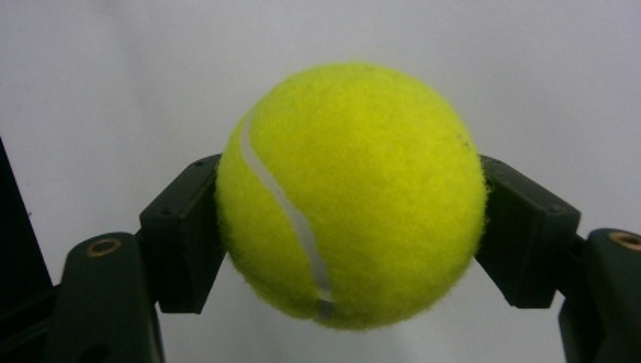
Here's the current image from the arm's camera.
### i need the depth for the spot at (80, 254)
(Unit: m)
About 0.07 m.

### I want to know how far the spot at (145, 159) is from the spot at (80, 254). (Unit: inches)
About 6 in.

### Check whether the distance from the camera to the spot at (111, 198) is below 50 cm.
Yes.

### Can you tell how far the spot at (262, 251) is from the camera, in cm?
About 7 cm.

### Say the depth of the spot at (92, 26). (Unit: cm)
About 22 cm.

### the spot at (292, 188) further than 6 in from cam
No.

